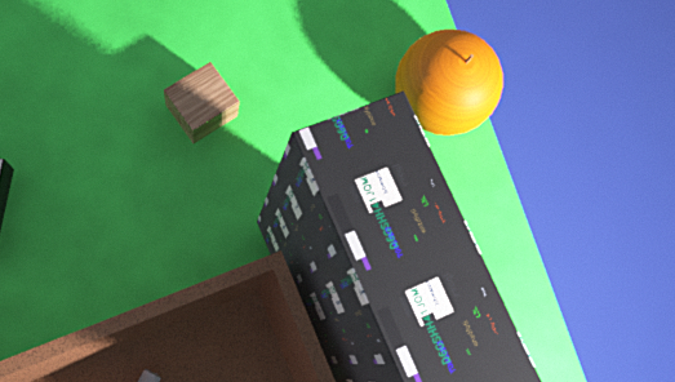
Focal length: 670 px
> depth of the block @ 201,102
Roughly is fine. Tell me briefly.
Depth: 494 mm.
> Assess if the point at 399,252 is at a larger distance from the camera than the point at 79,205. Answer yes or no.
no
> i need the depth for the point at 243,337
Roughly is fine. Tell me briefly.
About 486 mm.
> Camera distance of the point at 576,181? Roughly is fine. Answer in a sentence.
The point at 576,181 sits about 1603 mm away.
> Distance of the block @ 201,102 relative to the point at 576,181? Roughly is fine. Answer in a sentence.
It's about 1288 mm.
